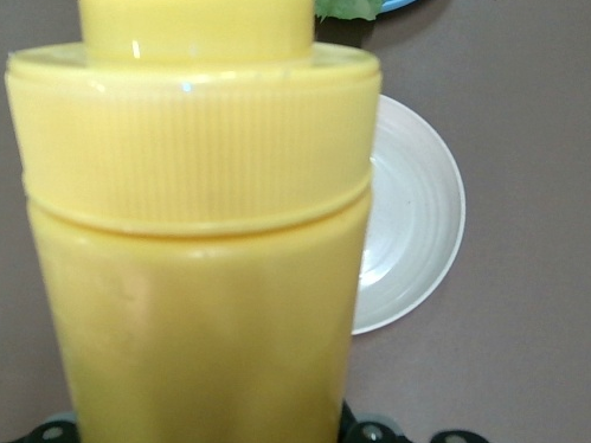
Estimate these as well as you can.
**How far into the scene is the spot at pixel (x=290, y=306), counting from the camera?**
Somewhere near 7.4 cm.

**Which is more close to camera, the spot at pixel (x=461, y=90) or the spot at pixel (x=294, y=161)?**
The spot at pixel (x=294, y=161) is closest.

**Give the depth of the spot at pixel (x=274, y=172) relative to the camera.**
About 6.5 cm from the camera.

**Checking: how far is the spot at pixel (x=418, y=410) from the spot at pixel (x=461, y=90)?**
I'd say 25.3 cm.

